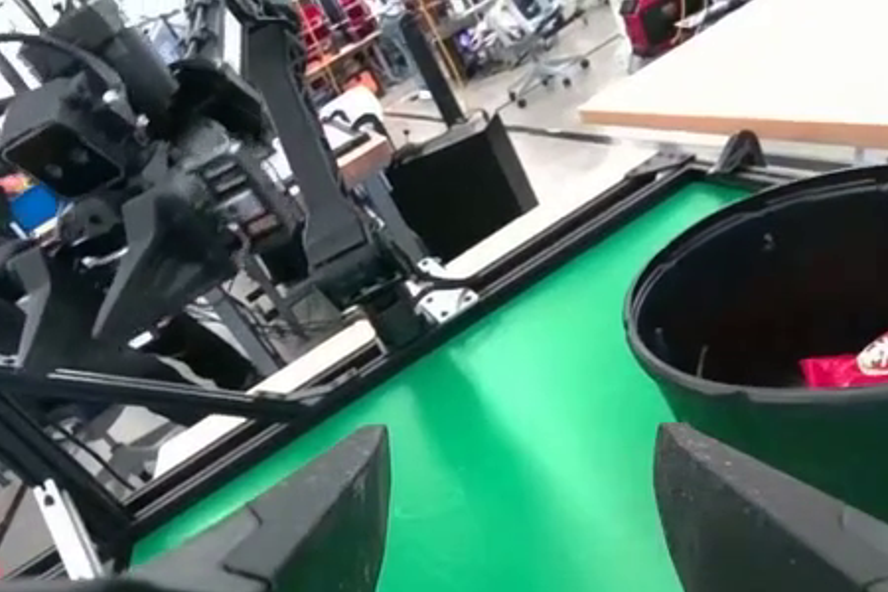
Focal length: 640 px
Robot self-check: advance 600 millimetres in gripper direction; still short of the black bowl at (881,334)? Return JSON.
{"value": false}

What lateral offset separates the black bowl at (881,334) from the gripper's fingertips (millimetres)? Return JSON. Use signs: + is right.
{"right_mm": 227}

